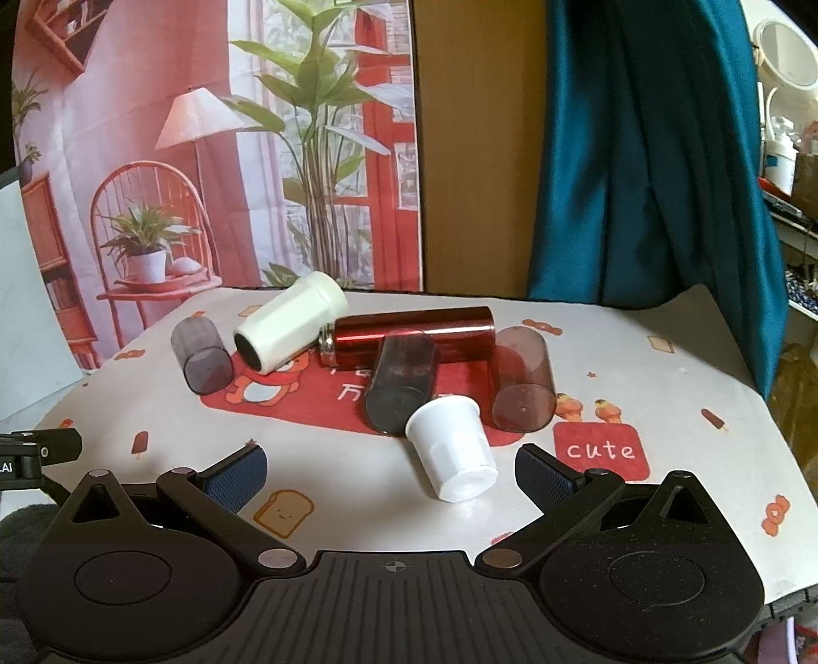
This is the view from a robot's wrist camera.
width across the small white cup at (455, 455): 5 cm
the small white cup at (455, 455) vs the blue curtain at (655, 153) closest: the small white cup
